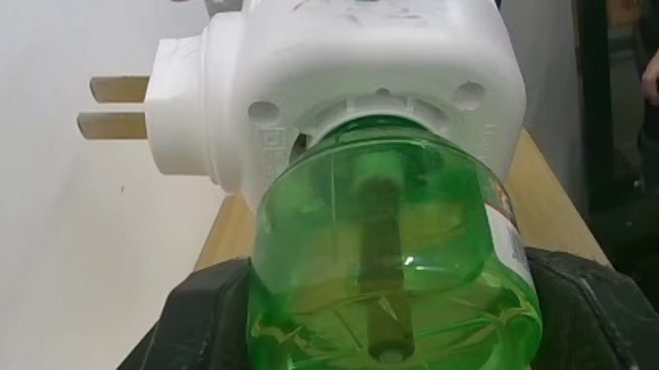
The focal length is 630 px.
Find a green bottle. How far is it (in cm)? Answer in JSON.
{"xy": [393, 299], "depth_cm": 8.3}
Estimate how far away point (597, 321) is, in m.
0.07
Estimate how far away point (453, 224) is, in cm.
8.8
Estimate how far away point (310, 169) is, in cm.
9.5
